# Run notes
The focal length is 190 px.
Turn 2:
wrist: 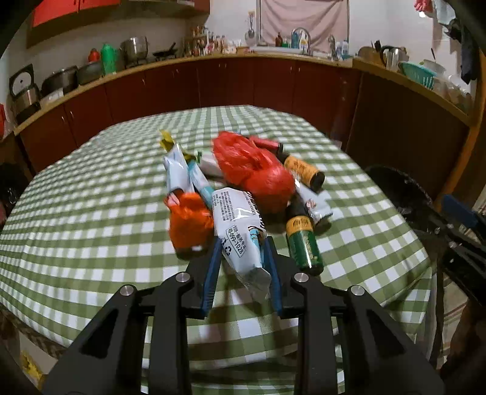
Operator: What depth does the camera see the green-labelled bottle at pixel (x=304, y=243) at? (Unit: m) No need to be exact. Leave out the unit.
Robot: 0.14
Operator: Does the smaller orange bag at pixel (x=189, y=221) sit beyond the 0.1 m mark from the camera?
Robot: Yes.
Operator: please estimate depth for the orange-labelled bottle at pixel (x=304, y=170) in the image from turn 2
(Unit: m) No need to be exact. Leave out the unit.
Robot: 0.21
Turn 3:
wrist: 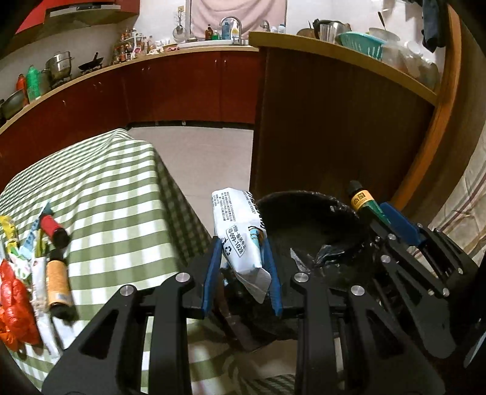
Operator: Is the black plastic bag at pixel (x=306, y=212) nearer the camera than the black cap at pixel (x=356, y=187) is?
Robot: No.
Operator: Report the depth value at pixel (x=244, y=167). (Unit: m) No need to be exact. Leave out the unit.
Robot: 1.25
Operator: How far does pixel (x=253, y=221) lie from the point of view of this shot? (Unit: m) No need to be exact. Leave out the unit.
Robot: 0.13
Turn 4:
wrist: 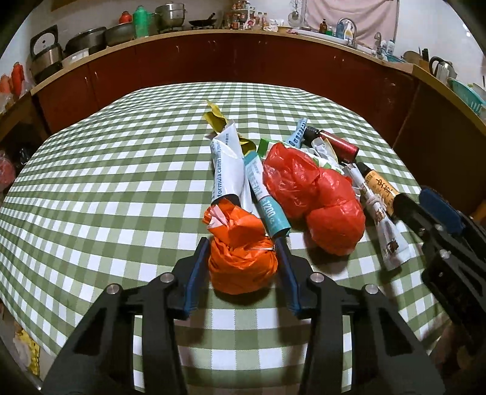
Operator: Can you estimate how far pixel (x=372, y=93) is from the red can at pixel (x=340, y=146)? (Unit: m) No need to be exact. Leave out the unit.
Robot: 1.61
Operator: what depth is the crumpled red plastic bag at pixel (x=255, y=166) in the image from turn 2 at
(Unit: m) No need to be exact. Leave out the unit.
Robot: 0.17
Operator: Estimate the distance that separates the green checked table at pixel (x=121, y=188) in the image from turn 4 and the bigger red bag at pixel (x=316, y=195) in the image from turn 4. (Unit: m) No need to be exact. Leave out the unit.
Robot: 0.19
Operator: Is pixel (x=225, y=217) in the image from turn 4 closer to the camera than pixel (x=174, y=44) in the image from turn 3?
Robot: Yes.
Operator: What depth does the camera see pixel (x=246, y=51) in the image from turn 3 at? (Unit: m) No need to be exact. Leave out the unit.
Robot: 1.14
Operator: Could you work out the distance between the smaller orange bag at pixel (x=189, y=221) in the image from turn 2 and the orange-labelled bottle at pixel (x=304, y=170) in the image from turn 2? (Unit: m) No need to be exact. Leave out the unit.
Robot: 0.14
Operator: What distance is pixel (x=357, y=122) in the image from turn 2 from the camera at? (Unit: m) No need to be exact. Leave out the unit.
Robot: 0.55
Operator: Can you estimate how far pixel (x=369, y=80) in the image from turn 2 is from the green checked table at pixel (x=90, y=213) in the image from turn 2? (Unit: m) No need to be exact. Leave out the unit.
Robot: 0.79
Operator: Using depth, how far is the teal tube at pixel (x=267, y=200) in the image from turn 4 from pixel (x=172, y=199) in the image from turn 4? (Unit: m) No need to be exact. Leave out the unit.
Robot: 0.09
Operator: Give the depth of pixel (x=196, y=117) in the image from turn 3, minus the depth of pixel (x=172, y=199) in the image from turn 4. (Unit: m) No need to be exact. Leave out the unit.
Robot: 1.45
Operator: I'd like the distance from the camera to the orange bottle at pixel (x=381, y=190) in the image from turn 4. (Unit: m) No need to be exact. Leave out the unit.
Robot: 0.15
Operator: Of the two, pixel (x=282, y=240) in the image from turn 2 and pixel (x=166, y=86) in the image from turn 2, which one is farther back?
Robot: pixel (x=166, y=86) in the image from turn 2
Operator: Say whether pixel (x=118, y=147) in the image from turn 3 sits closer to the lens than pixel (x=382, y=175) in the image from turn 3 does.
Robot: Yes.
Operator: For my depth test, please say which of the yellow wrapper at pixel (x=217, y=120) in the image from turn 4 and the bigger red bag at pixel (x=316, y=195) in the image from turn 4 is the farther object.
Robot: yellow wrapper
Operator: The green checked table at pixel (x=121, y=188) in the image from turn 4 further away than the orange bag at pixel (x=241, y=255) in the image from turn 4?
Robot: Yes.
